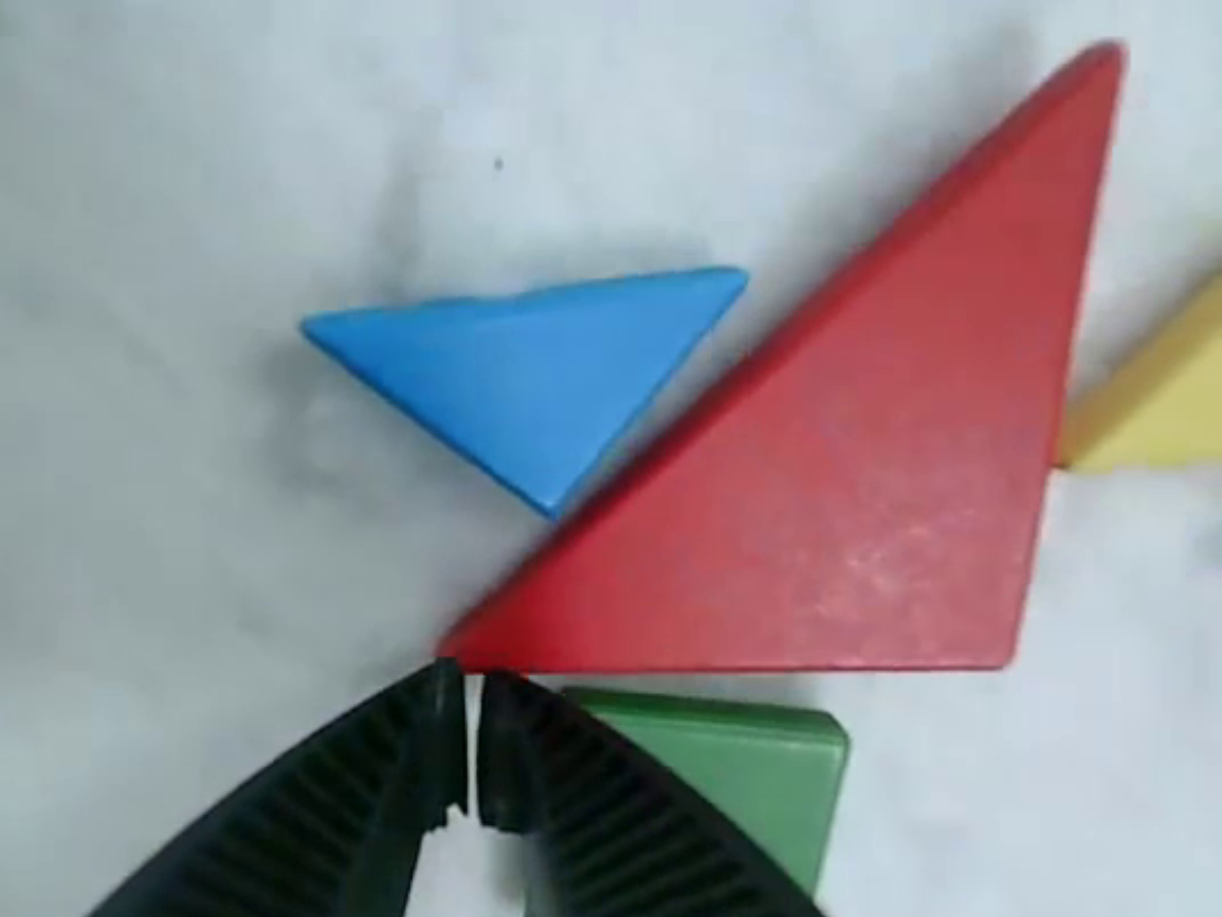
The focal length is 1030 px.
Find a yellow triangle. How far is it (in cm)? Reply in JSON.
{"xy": [1154, 416], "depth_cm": 11.8}
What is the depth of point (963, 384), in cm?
11.5
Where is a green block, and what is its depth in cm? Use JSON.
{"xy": [769, 763], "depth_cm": 12.8}
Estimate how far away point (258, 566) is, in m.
0.124
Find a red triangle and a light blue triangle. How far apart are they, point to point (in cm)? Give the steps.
Red triangle: pixel (835, 514), depth ≈ 11.9 cm
Light blue triangle: pixel (530, 382), depth ≈ 11.0 cm
Offset in the image plane ≈ 3.8 cm
Depth offset = 11.9 - 11.0 = 0.9 cm
Straight-line distance = sqrt(offset in the image plane^2 + depth offset^2) = sqrt(3.8^2 + 0.9^2) = 3.9 cm
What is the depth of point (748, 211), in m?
0.116
